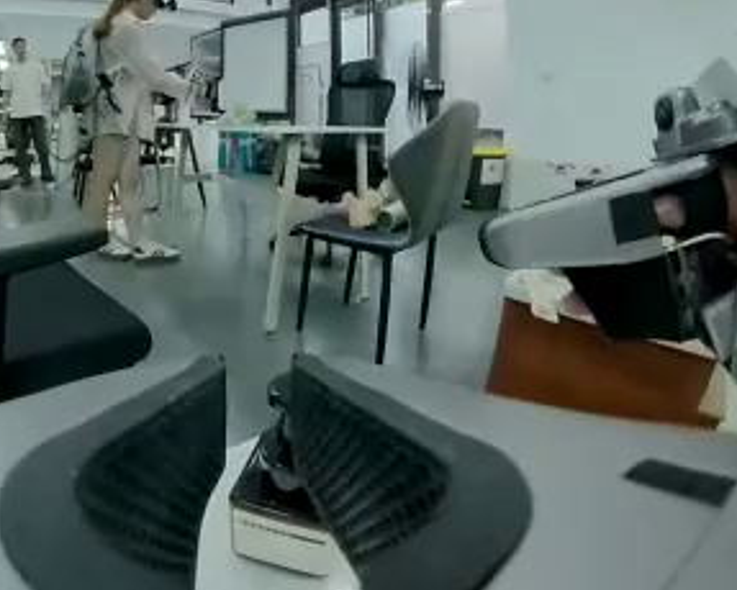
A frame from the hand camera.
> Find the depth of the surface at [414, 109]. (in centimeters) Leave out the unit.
309.9
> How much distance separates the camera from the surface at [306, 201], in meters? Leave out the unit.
1.522
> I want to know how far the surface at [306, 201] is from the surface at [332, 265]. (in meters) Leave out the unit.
0.634
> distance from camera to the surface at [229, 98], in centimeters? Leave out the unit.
139.1
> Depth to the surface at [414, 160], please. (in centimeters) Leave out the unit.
98.3
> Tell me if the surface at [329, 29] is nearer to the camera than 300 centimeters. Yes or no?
no
